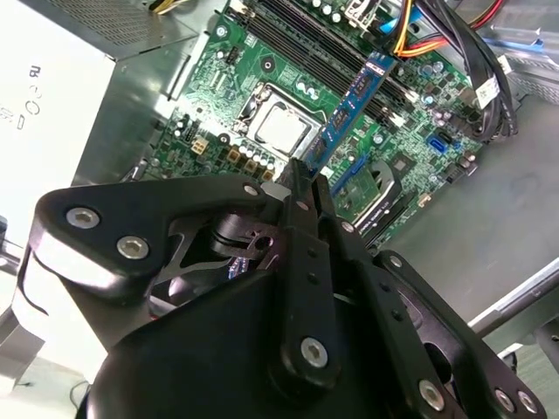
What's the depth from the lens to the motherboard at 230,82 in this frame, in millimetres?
287

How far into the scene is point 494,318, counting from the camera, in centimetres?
19.9

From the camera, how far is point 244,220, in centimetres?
11.5

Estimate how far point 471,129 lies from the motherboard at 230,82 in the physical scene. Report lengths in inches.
7.6

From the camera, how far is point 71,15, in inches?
6.2

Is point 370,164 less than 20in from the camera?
yep

